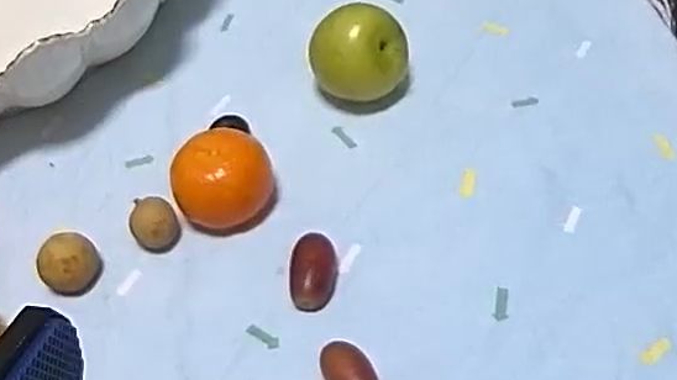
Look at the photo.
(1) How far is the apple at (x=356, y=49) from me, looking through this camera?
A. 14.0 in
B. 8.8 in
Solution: A.
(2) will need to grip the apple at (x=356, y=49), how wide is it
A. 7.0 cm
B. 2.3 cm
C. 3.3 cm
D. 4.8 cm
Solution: D.
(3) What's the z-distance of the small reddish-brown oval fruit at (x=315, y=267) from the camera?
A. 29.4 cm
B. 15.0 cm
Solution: A.
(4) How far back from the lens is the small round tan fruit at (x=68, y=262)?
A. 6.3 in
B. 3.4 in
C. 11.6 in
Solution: C.
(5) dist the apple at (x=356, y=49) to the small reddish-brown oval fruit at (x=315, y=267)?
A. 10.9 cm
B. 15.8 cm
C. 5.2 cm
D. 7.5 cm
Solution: A.
